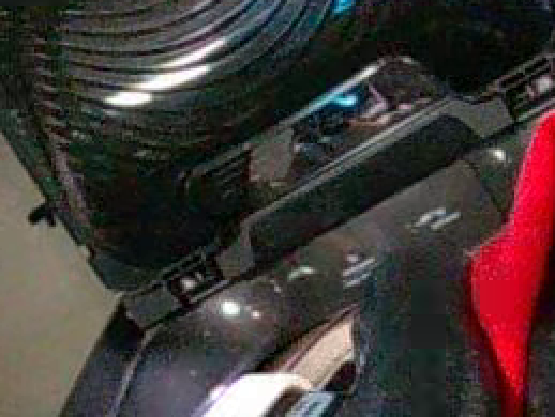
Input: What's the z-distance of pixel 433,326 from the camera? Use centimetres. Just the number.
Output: 7.1
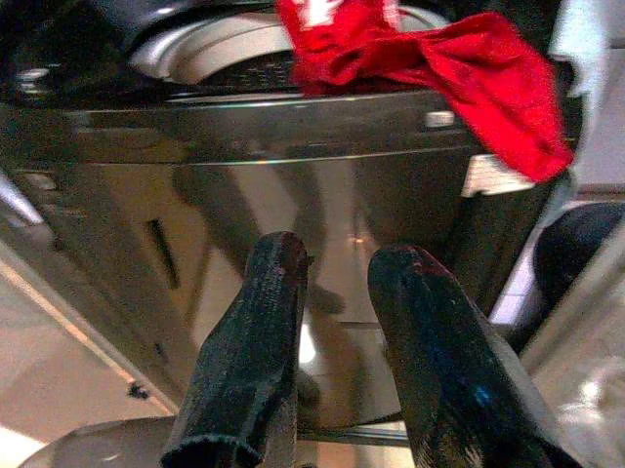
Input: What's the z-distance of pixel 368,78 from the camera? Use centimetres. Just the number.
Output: 31.4
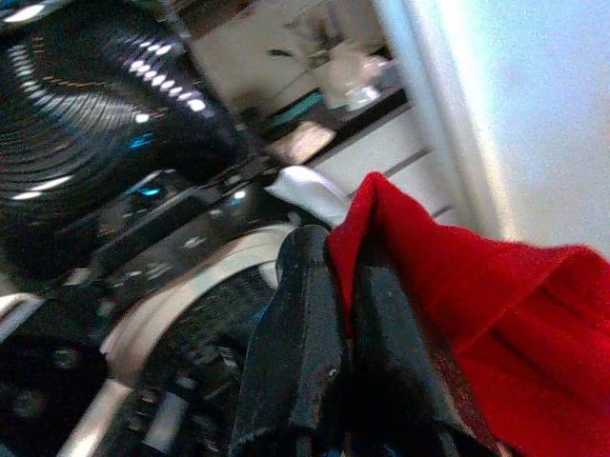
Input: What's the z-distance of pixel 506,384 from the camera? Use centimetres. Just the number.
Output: 7.5
